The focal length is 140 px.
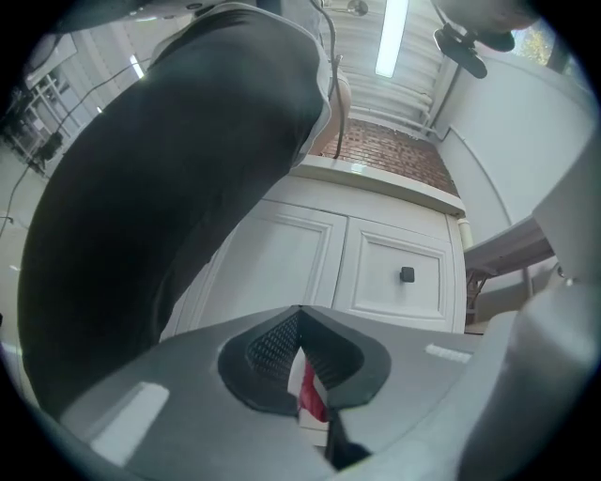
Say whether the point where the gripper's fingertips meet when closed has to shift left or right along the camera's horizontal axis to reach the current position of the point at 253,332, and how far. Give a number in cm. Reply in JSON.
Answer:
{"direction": "left", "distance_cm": 3.3}

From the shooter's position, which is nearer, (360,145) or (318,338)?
(318,338)

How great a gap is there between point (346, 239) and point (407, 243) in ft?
0.475

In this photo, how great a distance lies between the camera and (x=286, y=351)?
0.286 feet

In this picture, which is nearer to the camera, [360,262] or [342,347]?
[342,347]

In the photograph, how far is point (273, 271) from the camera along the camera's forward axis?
0.269 meters

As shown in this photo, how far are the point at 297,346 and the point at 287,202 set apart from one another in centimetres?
29.2

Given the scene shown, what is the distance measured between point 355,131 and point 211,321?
5.940 feet

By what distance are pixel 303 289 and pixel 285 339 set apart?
0.554 feet

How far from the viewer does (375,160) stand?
1052mm

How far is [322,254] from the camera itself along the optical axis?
27.7cm

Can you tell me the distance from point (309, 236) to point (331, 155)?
42.59 inches

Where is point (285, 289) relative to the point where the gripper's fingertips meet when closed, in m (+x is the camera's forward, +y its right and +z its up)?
(0.144, -0.037, -0.040)

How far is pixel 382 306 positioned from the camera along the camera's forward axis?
23.0 cm

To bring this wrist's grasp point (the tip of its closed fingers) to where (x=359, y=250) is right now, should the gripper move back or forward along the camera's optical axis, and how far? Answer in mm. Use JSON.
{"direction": "forward", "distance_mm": 166}

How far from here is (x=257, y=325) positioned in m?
0.073

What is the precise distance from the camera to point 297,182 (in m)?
0.353

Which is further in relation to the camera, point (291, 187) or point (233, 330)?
point (291, 187)

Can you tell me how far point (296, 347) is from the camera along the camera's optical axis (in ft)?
0.322

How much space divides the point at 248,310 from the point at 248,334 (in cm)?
20.9

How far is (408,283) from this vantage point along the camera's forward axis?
24.4cm

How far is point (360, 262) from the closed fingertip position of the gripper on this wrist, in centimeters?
19.1

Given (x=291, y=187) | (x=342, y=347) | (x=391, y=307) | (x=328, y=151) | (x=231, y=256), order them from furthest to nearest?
(x=328, y=151) → (x=291, y=187) → (x=231, y=256) → (x=391, y=307) → (x=342, y=347)

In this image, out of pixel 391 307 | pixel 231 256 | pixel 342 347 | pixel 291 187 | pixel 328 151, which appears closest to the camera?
pixel 342 347

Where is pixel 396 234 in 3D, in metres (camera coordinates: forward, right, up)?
(0.283, 0.216, 0.012)

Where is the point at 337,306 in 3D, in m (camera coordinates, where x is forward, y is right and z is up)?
(0.235, 0.066, -0.120)

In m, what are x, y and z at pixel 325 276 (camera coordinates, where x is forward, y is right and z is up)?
(0.259, 0.046, -0.070)
